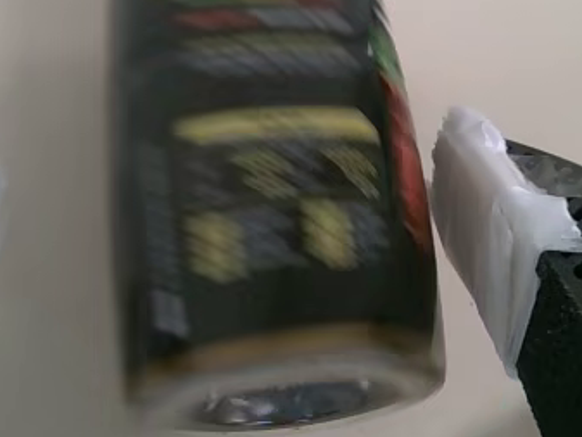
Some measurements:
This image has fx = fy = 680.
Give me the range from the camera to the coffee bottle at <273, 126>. Approximately 10.4 centimetres.
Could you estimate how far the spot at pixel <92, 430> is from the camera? 16.1 centimetres.
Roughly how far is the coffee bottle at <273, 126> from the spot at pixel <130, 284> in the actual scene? My estimate is 3.3 centimetres.
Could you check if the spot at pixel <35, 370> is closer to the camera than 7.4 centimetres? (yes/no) no
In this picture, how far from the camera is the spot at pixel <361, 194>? It's about 10.4 centimetres away.
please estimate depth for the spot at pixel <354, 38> 11.6 centimetres or so.
